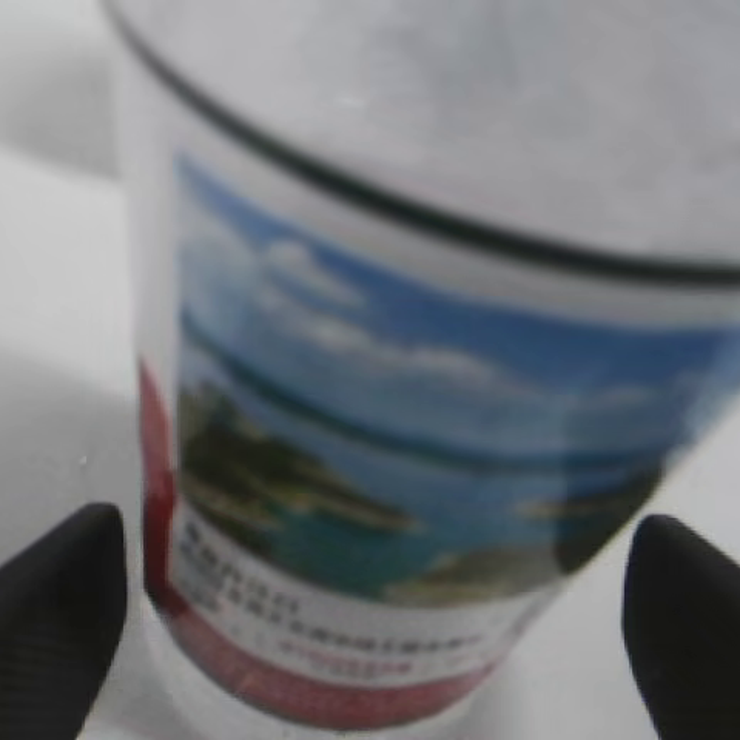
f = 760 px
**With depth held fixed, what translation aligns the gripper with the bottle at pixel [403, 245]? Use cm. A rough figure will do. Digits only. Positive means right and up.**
1, 3

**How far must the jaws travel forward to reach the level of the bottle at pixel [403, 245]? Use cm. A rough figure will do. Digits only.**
10

